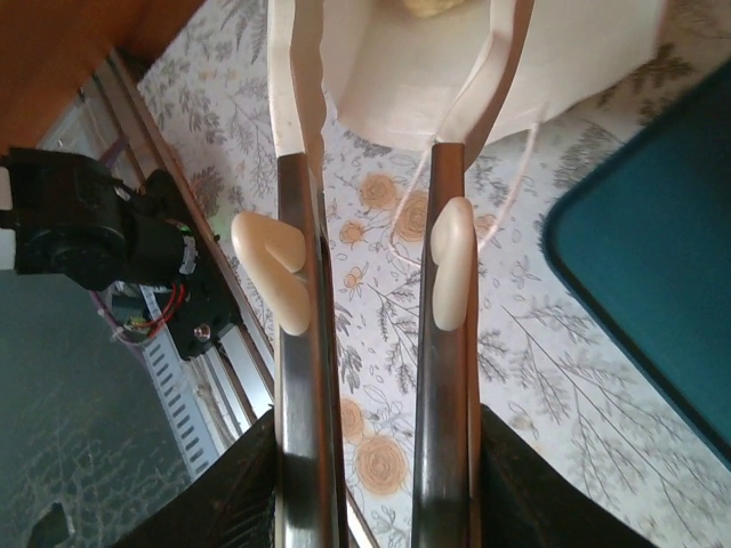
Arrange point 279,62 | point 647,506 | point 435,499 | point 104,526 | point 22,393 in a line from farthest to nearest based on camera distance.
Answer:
point 22,393, point 104,526, point 647,506, point 279,62, point 435,499

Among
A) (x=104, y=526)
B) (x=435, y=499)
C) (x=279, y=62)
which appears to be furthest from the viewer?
(x=104, y=526)

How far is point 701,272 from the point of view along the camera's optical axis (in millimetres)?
242

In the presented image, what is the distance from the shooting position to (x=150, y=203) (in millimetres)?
452

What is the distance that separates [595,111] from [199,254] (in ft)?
1.116

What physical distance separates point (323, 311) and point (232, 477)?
34 mm

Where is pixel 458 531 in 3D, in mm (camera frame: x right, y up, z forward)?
(15, -42, 73)

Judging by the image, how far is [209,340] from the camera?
0.388m

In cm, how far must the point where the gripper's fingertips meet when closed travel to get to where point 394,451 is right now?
23.1

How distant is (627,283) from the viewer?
0.258m

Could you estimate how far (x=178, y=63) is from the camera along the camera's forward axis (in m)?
0.495

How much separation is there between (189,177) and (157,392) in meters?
0.215

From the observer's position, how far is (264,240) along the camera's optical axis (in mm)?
80

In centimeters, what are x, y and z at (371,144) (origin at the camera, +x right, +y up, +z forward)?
(0.4, 10.9, 36.2)

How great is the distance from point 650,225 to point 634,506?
0.158 metres

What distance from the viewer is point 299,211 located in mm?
93

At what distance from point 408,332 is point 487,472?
9.69 inches

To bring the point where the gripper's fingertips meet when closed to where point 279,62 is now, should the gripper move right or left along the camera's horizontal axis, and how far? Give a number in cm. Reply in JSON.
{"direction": "left", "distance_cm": 2.3}

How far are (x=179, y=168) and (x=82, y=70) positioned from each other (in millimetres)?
237

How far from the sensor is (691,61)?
0.877ft

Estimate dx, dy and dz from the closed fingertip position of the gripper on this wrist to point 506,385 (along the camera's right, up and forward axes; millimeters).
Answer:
(87, -36, 187)

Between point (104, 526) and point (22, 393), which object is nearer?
point (104, 526)

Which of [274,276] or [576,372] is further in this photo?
[576,372]

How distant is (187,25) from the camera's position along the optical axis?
1.640 feet

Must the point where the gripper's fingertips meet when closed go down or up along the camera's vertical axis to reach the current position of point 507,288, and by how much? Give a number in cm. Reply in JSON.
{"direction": "up", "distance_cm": 2.5}

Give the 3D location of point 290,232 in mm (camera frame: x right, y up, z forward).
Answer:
(-15, 9, 86)
